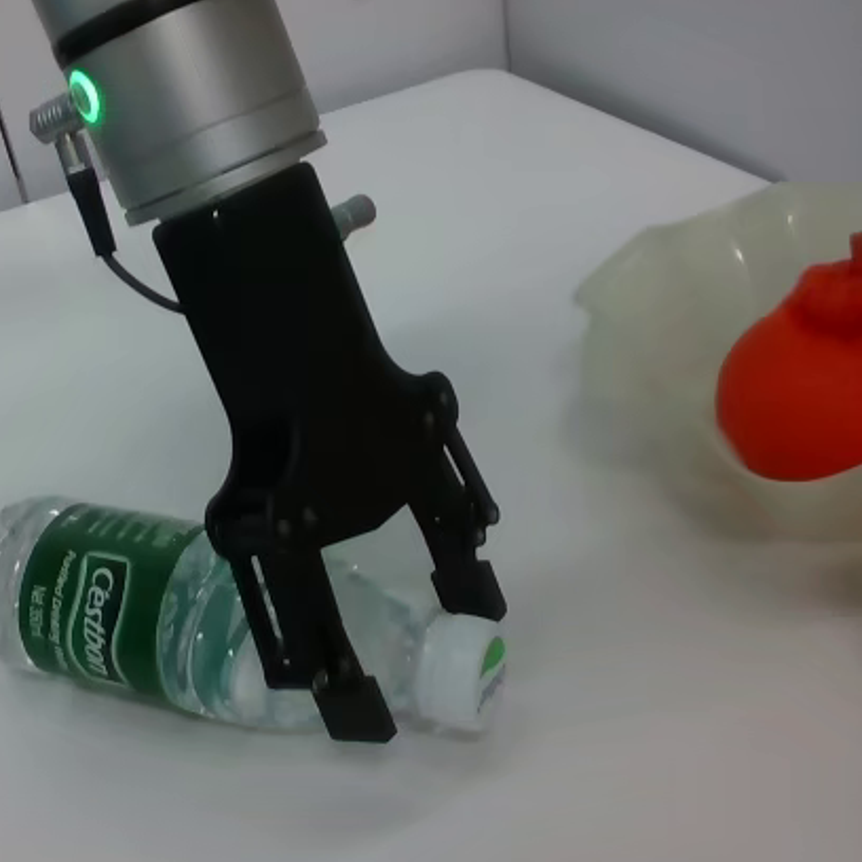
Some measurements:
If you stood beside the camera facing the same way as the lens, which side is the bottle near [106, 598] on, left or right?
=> left
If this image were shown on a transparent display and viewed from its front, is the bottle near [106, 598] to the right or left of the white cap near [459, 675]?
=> left
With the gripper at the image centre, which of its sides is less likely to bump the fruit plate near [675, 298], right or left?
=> left
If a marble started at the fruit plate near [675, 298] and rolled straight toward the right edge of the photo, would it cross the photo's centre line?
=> no
